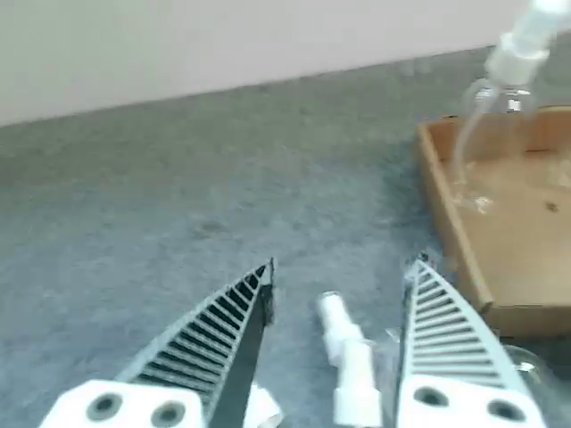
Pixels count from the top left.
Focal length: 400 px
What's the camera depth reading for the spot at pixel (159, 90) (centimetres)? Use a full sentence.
The distance from the camera to the spot at pixel (159, 90) comes out to 44.7 cm.

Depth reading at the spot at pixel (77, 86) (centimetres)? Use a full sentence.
Relative to the camera, the spot at pixel (77, 86) sits at a depth of 44.0 cm.

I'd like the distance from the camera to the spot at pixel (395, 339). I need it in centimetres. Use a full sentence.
From where the picture was taken, the spot at pixel (395, 339) is about 24.3 cm away.

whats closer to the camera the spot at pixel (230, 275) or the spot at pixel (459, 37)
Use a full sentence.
The nearer to the camera, of the spot at pixel (230, 275) and the spot at pixel (459, 37), is the spot at pixel (230, 275).

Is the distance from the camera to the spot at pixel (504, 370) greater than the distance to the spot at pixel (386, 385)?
no

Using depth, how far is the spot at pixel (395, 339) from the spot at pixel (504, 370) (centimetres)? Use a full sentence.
The direct distance between the spot at pixel (395, 339) and the spot at pixel (504, 370) works out to 17.1 cm.

